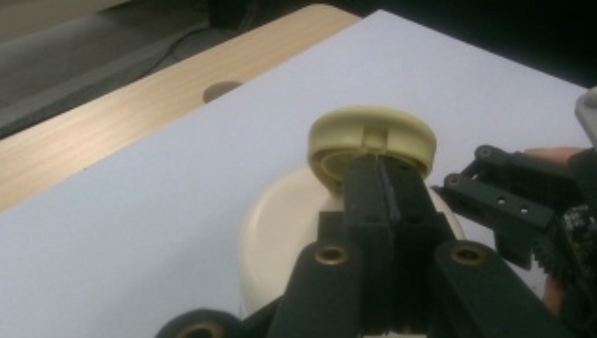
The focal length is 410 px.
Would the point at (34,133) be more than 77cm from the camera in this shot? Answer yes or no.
no
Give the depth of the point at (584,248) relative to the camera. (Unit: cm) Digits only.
13.5
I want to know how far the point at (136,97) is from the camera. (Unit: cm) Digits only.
41.3
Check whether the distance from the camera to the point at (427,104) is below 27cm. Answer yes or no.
no
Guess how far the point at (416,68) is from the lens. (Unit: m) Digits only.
0.428
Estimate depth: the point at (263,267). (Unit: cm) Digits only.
10.8
